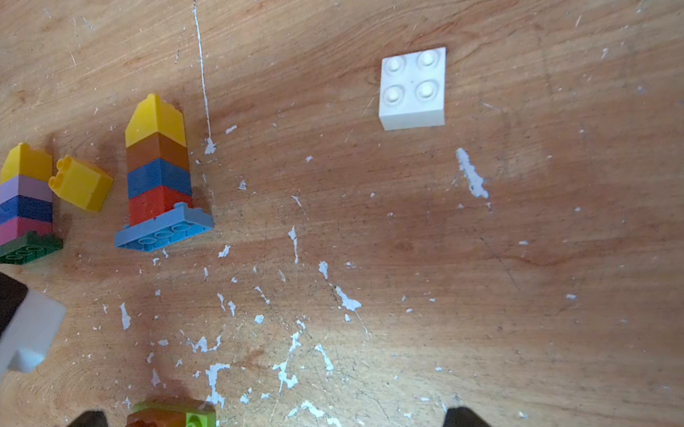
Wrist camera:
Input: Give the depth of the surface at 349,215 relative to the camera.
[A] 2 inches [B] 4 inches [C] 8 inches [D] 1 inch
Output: C
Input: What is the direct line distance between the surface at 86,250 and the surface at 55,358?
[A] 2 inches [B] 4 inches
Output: B
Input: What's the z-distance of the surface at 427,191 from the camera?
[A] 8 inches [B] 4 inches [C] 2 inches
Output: A
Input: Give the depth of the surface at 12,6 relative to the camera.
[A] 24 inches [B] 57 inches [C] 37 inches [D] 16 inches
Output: D
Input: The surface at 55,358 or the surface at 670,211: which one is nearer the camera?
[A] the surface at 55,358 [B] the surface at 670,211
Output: B
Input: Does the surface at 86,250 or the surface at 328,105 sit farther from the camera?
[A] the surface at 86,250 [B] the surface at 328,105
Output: A
